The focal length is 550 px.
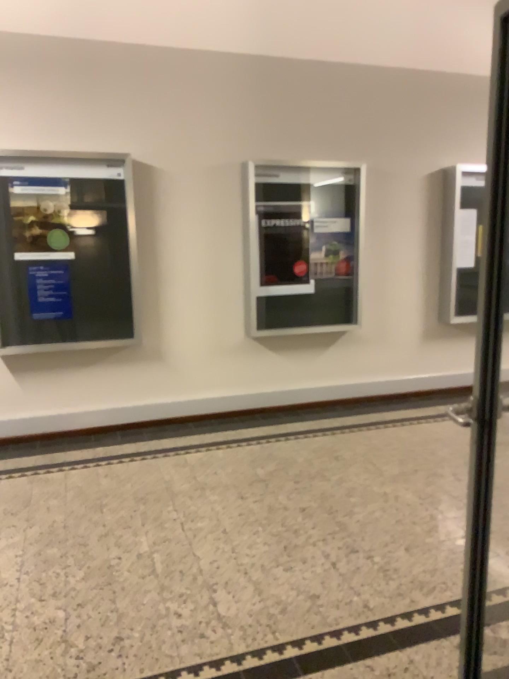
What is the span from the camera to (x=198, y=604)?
2346mm

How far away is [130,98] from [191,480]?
2943 mm

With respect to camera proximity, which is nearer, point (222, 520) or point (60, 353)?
point (222, 520)

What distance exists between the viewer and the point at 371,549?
2.75 meters

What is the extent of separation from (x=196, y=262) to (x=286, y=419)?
1.56 m

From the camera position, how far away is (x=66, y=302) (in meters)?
4.31

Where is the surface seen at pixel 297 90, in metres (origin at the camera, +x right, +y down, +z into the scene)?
(0.38, -2.09, 4.77)

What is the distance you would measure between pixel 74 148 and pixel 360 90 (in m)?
2.55

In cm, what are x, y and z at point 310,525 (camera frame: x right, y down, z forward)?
(31, 105, 300)

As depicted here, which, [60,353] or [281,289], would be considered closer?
[60,353]

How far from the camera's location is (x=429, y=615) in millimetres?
2264

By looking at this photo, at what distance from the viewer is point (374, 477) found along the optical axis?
360cm

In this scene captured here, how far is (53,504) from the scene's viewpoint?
3.26 meters

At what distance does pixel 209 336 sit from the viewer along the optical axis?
4844 millimetres

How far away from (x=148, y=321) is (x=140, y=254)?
55cm

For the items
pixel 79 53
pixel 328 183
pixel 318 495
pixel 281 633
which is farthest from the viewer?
pixel 328 183

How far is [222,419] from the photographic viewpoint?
481 cm

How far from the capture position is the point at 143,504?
327 cm

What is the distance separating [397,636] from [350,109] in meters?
4.24

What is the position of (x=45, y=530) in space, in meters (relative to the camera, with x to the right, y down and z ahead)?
(-1.12, 1.06, 2.96)

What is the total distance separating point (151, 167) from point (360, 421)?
2728 mm

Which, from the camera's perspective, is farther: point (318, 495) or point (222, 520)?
point (318, 495)

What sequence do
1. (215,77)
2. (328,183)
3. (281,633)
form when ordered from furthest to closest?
1. (328,183)
2. (215,77)
3. (281,633)
